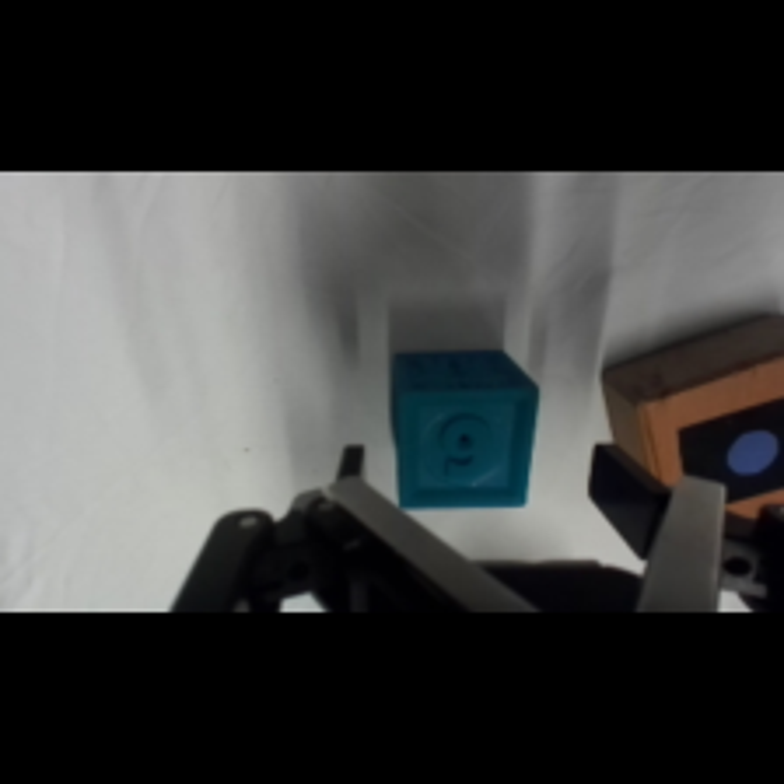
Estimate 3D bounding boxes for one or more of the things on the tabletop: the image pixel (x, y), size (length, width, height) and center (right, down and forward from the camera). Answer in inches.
teal cube block: [463, 425], [2.3, 2.3, 1.9], [1.2, 0.5, 7.7] in

